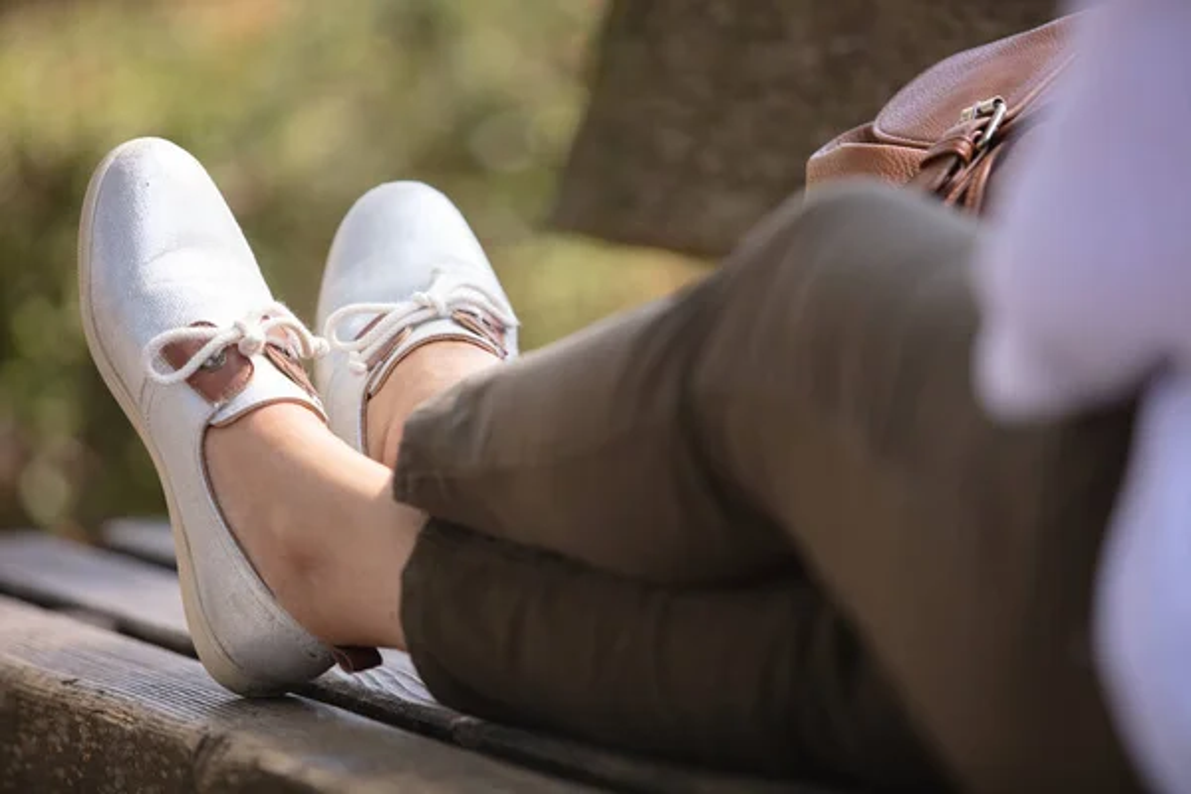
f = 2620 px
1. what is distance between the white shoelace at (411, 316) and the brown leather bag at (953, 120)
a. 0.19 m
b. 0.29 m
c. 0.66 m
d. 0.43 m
b
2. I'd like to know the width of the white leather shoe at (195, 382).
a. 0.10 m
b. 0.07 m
a
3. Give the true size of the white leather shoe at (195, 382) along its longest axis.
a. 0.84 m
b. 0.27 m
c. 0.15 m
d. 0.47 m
b
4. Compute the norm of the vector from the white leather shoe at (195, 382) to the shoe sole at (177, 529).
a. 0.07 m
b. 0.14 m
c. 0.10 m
a
